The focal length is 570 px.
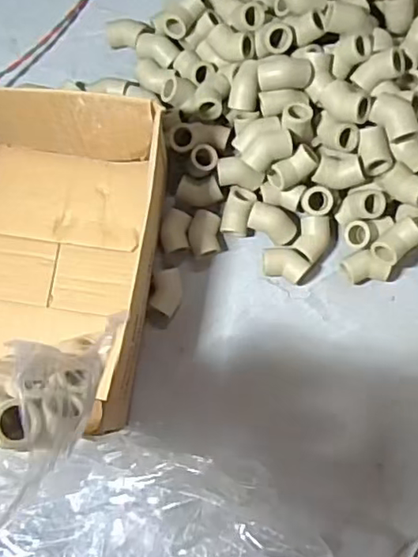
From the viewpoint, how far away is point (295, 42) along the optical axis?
58.1cm

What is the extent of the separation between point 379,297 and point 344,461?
167 mm

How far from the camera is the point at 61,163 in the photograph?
621mm

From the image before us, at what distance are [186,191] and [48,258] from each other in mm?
166

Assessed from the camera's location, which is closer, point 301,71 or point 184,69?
point 301,71

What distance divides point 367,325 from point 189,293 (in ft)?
0.601

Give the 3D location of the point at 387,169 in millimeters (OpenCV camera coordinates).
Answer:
(171, -106, 566)

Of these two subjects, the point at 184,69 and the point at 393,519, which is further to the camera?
the point at 184,69

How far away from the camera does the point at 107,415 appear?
1.529 ft

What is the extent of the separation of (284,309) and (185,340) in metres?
0.107

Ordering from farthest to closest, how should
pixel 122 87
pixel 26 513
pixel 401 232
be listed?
pixel 122 87 > pixel 401 232 > pixel 26 513

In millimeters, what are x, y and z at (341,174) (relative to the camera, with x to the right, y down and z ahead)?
(126, -100, 557)

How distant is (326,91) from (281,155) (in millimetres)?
72

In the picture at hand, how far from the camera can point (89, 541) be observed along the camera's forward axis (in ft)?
1.477

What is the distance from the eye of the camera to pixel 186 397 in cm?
57.1

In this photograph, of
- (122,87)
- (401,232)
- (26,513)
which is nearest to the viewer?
(26,513)

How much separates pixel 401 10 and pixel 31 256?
46.3cm

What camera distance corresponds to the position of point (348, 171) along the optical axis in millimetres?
555

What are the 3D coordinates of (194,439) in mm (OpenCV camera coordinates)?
(-15, 160, 560)

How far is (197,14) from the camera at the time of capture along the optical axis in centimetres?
60.6

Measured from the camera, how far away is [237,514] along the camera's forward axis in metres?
0.482

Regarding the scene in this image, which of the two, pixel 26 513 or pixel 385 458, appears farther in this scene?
pixel 385 458

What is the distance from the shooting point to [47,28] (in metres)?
0.657
